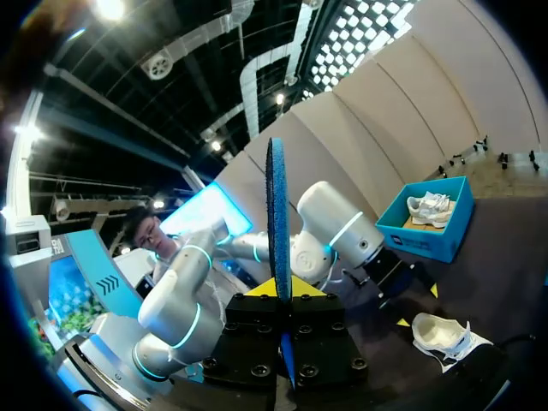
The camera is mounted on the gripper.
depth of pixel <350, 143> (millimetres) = 1895
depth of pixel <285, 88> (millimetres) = 5550
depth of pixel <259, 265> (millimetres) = 2075
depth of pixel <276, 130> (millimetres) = 1811
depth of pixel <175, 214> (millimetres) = 1543
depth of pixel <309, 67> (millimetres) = 4638
